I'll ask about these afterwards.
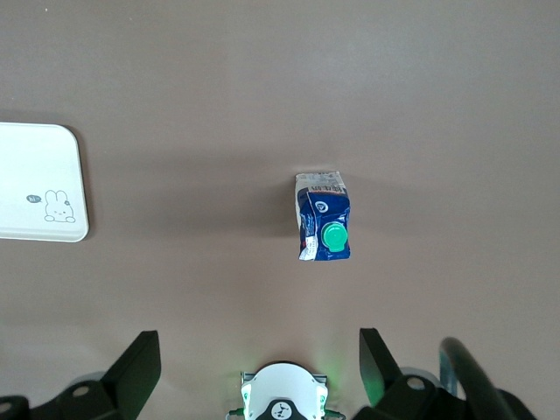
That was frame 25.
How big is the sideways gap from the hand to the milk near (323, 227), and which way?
Estimate: 0.064m to the right.
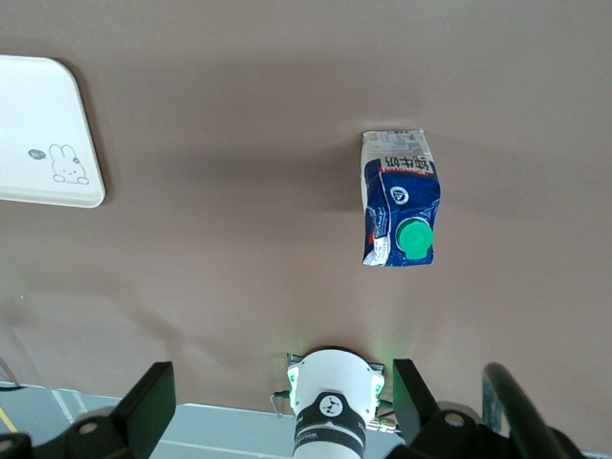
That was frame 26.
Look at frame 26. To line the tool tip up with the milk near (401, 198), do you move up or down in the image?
Shift up.
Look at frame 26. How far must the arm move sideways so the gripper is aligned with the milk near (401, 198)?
It comes to 0.095m to the right.
